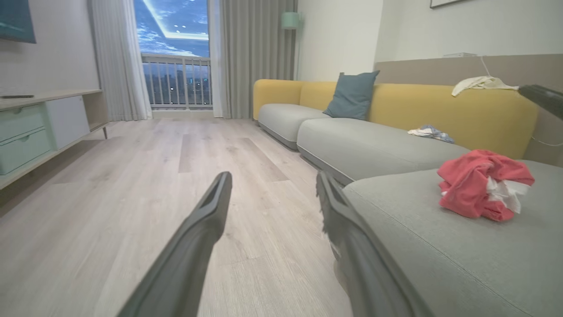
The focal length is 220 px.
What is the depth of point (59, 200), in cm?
107.8
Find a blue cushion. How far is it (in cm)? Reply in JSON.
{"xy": [352, 95], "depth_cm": 193.7}
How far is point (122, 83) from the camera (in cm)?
292.0
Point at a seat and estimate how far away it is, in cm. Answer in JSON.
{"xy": [418, 229], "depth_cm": 45.9}
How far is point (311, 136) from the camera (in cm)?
171.1
